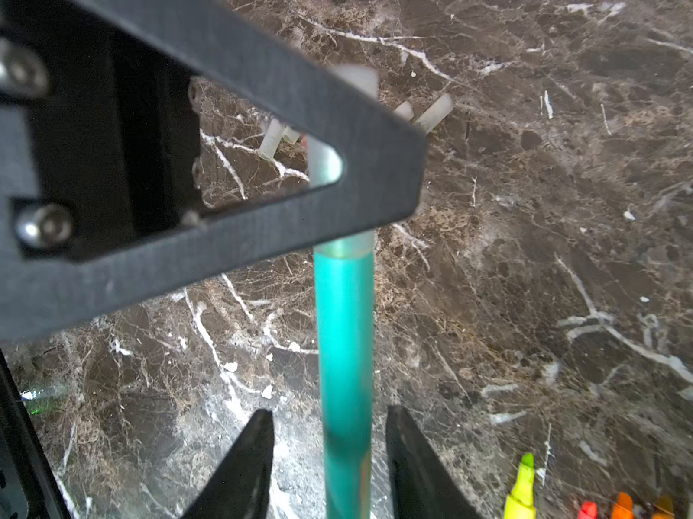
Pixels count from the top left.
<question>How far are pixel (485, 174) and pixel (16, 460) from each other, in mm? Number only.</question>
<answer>479</answer>
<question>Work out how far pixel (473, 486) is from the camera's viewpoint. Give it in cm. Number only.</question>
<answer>19.7</answer>
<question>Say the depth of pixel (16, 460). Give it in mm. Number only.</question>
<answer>247</answer>
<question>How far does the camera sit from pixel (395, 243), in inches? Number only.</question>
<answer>9.8</answer>
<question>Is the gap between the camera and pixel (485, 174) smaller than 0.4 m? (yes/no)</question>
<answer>yes</answer>
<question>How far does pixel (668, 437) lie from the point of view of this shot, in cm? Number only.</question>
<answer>18.8</answer>
